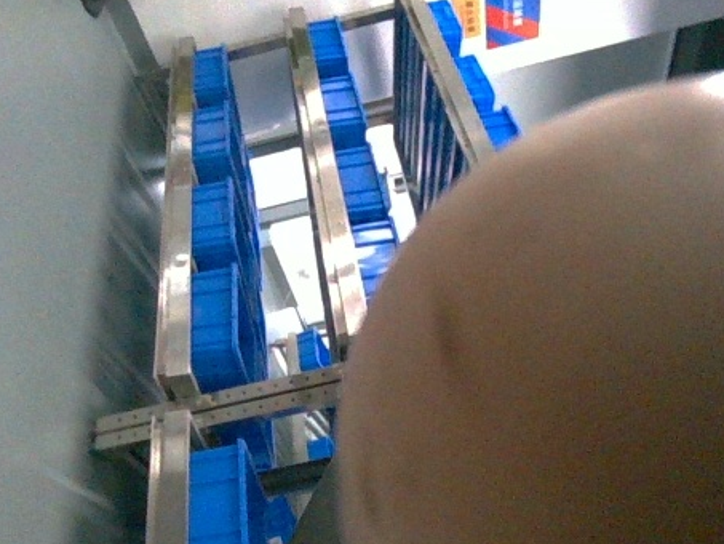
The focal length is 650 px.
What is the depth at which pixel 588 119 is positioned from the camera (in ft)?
0.251

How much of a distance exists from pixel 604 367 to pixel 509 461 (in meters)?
0.013

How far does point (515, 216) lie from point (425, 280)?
0.042ft

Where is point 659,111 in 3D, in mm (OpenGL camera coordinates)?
(32, 18, -71)

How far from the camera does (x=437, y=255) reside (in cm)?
7.6

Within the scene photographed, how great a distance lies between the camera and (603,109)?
3.08 inches

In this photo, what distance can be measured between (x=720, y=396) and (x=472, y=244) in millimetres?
29

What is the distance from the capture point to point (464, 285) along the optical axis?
0.234 ft

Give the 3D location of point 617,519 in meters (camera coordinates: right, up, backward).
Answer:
(0.023, -0.023, -0.058)

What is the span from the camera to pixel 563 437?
2.39 inches

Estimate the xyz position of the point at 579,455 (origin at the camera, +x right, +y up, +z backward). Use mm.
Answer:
(20, -17, -60)

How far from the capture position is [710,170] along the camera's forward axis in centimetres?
6.4

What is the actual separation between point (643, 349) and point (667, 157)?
2.0 centimetres

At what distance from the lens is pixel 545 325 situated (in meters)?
0.064

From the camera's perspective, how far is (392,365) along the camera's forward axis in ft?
0.247

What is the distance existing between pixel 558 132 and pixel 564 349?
2.8cm

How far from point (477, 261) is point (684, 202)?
0.84 inches

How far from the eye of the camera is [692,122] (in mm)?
68
